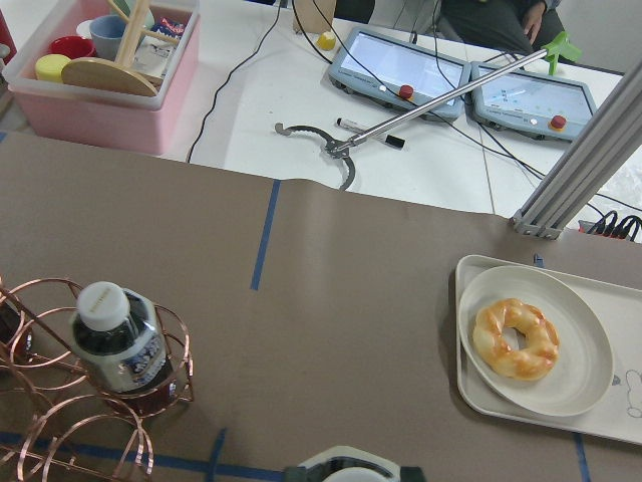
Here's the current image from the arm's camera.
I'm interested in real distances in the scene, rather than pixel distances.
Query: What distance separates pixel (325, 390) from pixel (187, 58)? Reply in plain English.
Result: From pixel (325, 390) to pixel (187, 58) it is 679 mm.
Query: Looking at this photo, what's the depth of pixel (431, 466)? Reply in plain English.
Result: In camera coordinates, pixel (431, 466) has a depth of 489 mm.
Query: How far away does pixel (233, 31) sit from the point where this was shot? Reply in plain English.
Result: In this image, the depth of pixel (233, 31) is roughly 1094 mm.
